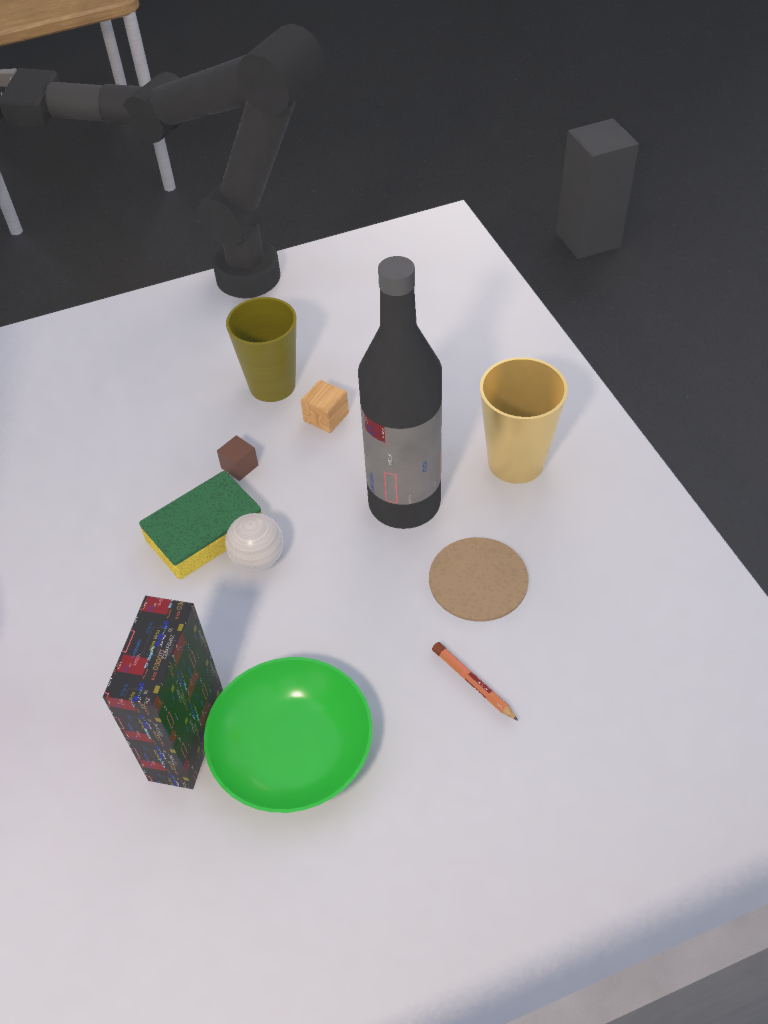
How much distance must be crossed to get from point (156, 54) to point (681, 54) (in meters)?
1.478

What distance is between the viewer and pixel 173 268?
2288mm

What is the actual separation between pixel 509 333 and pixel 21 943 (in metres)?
0.815

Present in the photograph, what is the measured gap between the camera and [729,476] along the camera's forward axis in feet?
6.078

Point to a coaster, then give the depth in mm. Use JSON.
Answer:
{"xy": [478, 579], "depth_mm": 984}

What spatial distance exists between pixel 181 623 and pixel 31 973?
0.961 feet

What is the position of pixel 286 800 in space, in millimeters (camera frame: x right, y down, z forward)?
(-82, 241, 843)

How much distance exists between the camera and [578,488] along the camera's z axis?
105.5 cm

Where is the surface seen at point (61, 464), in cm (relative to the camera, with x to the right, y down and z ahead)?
(-35.3, -5.2, 110.3)

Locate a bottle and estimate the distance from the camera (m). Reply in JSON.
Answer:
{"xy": [401, 407], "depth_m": 0.891}

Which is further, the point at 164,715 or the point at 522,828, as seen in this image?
the point at 522,828

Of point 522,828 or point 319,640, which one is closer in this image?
point 522,828

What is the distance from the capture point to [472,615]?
0.959 m

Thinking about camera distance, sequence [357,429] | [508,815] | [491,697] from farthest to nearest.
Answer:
1. [357,429]
2. [491,697]
3. [508,815]

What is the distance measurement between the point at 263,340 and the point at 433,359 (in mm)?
321

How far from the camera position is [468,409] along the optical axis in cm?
113.1

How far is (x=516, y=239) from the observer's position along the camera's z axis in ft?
7.565

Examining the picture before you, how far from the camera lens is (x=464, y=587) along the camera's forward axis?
0.979 m

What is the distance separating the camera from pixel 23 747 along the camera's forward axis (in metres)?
0.896
